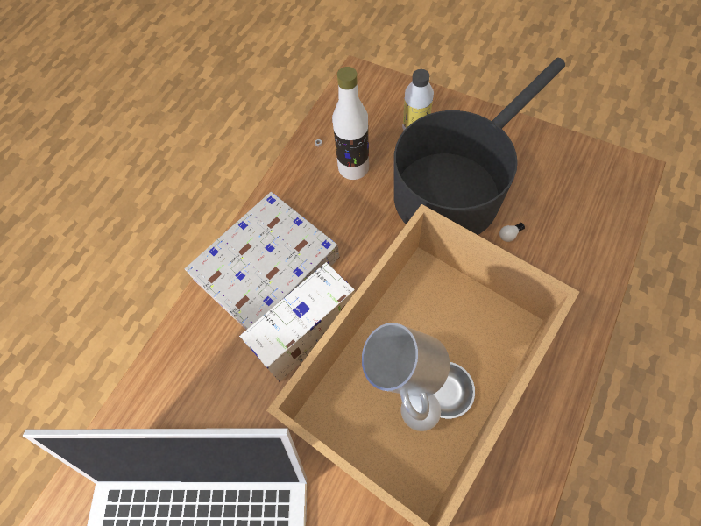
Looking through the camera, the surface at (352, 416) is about 74.4cm away.
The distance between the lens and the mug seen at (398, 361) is 71.7cm.
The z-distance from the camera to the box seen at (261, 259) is 81.2cm.
